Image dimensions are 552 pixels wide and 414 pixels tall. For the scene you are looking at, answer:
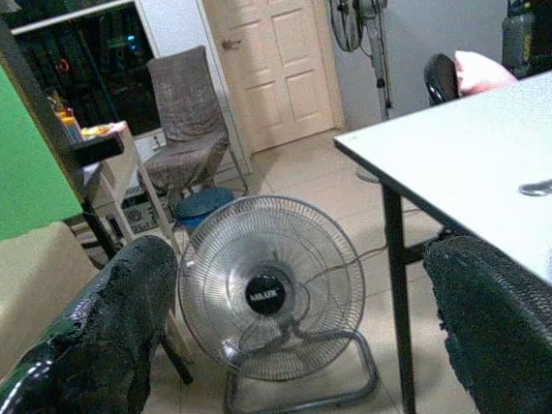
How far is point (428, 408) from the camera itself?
86.3 cm

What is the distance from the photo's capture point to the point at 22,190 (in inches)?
24.07

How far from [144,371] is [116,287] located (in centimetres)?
1.8

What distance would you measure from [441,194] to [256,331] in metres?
0.605

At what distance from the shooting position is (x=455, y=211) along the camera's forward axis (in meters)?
0.363

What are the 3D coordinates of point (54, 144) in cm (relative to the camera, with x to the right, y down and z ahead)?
(-34.5, -9.7, 60.8)

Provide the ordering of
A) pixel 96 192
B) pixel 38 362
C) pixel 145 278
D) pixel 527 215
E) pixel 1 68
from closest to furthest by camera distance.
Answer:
pixel 38 362, pixel 145 278, pixel 527 215, pixel 1 68, pixel 96 192

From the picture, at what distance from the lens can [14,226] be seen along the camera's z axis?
0.633m

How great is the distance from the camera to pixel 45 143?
58.9 cm

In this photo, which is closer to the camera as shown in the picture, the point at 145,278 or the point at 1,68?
the point at 145,278

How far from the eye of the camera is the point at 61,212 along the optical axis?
634 millimetres

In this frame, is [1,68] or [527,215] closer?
[527,215]

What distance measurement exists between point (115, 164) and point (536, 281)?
1040 millimetres

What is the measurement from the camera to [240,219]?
91.4 cm

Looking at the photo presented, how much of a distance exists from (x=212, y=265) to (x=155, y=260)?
2.770 feet

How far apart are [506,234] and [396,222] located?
13.63 inches

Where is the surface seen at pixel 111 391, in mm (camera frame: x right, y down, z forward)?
(-28, 32, 66)

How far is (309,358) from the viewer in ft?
2.937

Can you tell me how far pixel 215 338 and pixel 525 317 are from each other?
0.892 metres

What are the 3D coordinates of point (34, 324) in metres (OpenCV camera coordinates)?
(-0.290, 0.141, 0.464)

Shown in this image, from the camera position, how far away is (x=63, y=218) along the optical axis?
0.639 meters

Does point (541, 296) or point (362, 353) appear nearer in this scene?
point (541, 296)

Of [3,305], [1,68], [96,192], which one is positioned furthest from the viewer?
[96,192]
